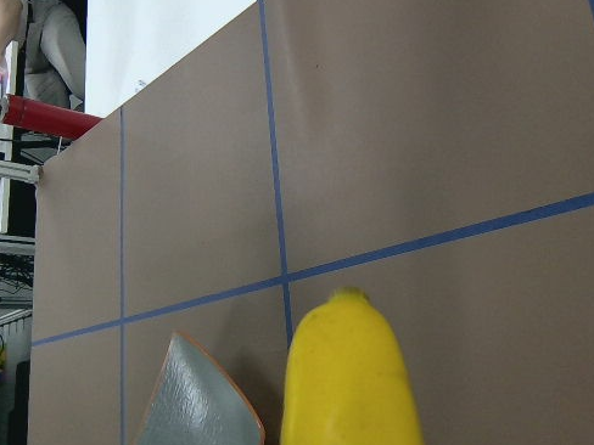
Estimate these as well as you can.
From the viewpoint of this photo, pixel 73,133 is 49.2 in away.
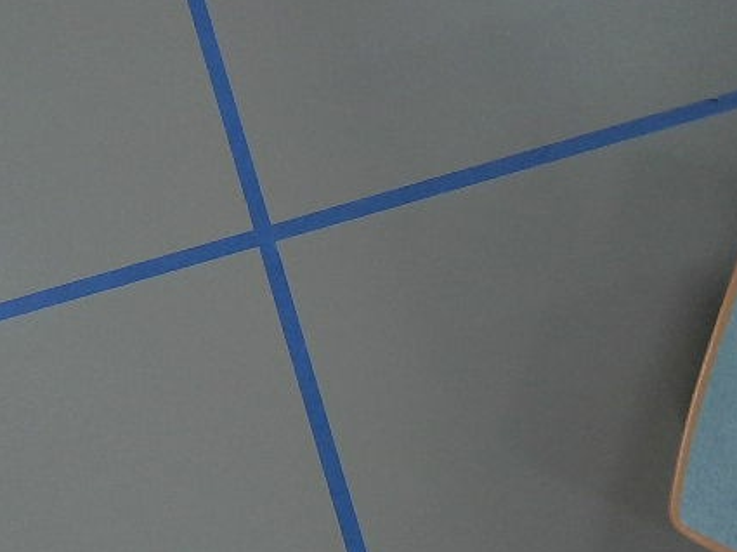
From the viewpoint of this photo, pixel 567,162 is 18.5 in away.
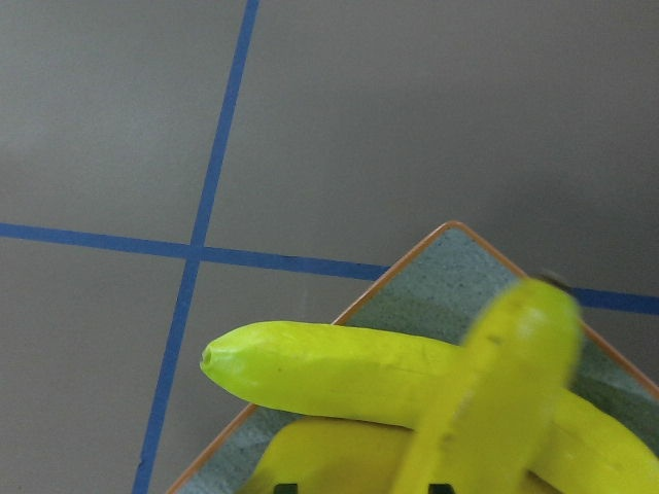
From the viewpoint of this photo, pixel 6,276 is 13.7 in away.
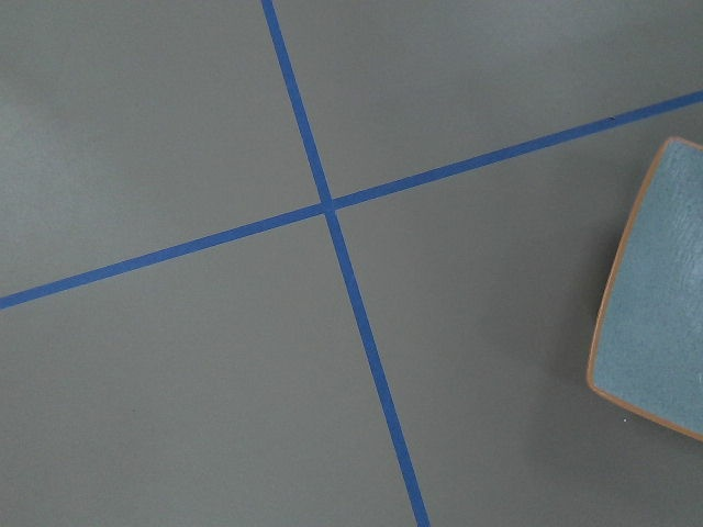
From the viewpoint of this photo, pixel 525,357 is 16.9 in away.
